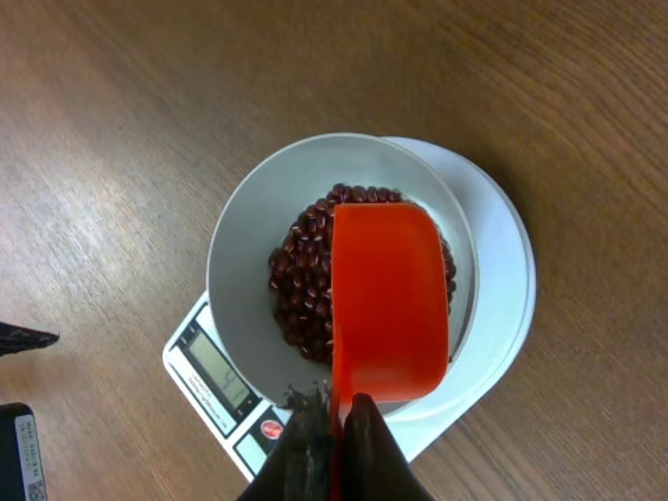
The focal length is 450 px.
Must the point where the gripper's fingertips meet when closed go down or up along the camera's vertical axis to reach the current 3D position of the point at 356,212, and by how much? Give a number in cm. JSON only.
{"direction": "up", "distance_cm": 4.5}

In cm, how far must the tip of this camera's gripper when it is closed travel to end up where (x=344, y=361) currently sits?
1.3

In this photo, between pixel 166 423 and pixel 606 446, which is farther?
pixel 166 423

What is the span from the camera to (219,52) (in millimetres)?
320

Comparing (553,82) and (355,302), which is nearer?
(355,302)

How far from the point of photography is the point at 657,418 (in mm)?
214

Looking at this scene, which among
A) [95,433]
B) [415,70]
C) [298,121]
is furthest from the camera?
[95,433]

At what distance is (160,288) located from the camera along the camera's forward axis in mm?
326

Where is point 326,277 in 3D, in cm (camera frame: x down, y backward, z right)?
(1.4, -22.7, -0.4)

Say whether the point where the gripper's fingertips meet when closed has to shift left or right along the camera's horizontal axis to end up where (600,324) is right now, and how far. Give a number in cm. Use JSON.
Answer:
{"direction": "right", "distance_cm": 13.3}

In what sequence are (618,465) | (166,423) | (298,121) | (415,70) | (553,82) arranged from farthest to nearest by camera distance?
(166,423) → (298,121) → (415,70) → (553,82) → (618,465)

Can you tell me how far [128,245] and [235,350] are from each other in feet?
0.586

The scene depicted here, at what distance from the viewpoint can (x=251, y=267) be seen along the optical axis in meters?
0.229

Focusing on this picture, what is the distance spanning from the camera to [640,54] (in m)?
0.226

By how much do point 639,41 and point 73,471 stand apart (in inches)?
18.31

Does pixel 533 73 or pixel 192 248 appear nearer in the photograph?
pixel 533 73

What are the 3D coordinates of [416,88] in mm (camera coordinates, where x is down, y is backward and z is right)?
(-96, -267, 49)

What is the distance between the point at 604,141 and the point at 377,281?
0.621 ft

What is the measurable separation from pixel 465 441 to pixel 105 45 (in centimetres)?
38.8

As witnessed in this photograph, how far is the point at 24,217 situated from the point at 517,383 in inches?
15.65

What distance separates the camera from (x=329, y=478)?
7.1 centimetres

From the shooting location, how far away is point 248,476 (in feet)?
0.904

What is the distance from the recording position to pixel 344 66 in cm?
28.5

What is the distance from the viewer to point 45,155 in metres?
0.378

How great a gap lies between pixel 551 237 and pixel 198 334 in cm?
21.7

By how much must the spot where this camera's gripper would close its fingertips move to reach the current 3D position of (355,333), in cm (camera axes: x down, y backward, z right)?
(-1.5, -1.1, 0.3)

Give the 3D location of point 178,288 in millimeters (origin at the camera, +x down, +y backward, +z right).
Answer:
(27, -320, -109)
